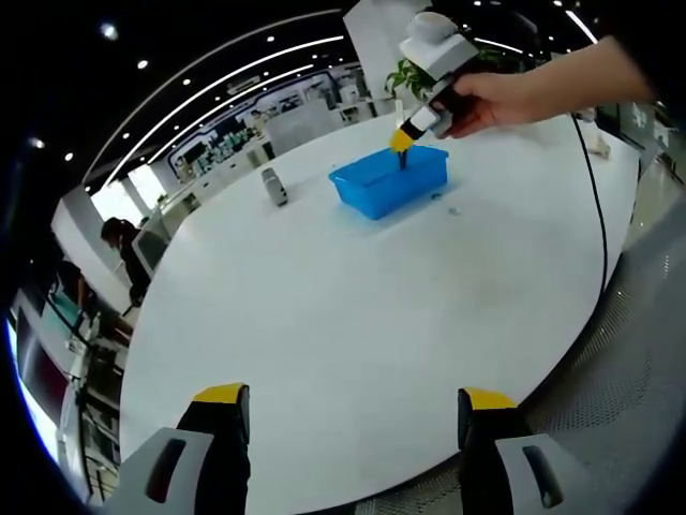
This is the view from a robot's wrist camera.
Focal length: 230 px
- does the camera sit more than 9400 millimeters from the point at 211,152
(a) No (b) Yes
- a
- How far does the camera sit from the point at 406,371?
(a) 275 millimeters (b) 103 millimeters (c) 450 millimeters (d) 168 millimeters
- d
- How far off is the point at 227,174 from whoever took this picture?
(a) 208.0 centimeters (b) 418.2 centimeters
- a
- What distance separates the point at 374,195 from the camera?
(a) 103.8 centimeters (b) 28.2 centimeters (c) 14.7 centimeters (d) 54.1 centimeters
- b
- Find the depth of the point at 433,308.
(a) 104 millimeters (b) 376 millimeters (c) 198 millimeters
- c
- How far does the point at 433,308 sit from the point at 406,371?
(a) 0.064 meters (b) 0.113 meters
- a
